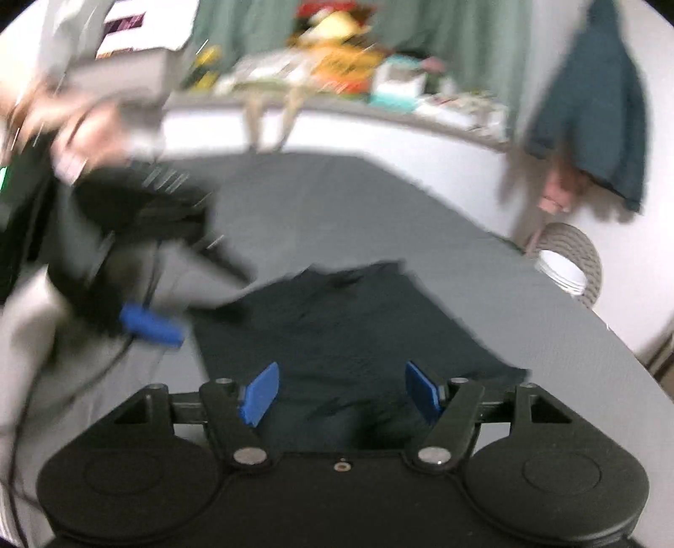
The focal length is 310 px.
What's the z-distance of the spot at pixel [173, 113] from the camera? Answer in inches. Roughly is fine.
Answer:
24 inches
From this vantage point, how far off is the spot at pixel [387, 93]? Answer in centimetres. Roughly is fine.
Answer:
90 centimetres
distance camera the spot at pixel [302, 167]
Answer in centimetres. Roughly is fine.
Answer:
64 centimetres
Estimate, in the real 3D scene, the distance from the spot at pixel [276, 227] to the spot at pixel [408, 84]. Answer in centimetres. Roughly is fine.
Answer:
85 centimetres
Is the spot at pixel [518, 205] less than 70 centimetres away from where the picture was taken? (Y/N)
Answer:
N
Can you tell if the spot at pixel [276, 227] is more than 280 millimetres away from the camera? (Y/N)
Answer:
Y
